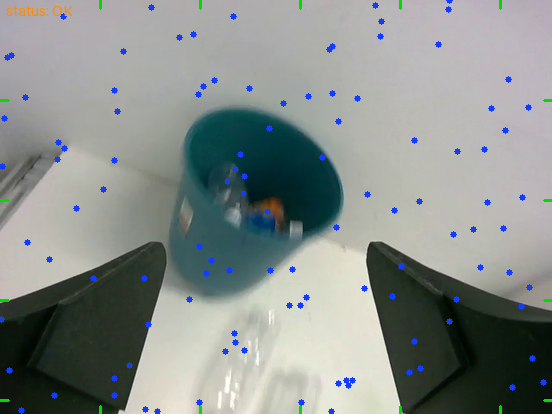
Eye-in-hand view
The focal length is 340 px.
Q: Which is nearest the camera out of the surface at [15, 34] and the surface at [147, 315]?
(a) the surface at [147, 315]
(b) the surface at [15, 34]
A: (a) the surface at [147, 315]
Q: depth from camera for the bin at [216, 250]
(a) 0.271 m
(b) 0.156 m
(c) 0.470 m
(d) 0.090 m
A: (c) 0.470 m
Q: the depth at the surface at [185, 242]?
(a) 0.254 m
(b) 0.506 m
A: (b) 0.506 m
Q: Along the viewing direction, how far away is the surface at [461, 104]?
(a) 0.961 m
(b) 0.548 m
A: (b) 0.548 m
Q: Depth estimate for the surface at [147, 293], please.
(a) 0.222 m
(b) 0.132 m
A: (b) 0.132 m
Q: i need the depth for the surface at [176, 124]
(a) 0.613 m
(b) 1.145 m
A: (a) 0.613 m
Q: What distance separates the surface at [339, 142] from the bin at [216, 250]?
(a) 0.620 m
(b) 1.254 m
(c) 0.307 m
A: (c) 0.307 m
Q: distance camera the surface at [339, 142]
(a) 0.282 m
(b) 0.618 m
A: (b) 0.618 m
